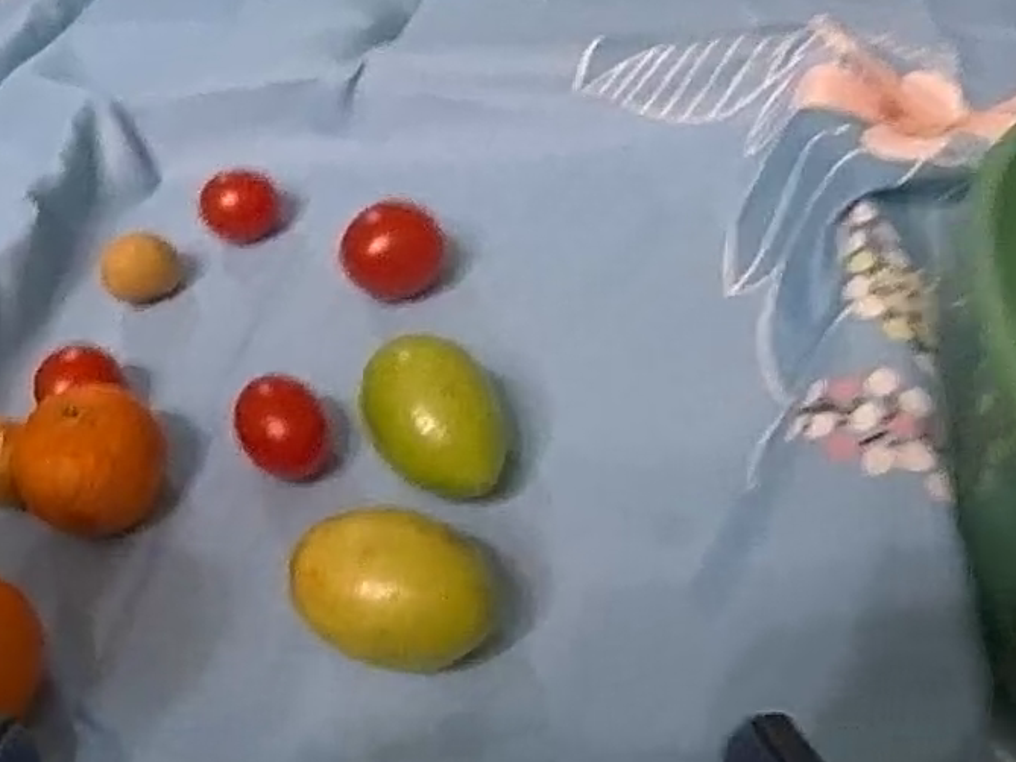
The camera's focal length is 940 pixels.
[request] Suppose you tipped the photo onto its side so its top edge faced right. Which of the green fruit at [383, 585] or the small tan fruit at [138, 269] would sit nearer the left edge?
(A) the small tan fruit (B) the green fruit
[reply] B
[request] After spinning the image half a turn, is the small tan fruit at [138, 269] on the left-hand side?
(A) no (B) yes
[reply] A
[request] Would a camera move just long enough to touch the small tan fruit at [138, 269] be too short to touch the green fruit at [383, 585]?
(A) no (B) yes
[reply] A
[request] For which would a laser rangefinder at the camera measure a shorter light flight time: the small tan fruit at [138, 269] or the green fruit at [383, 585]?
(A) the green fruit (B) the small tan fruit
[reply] A
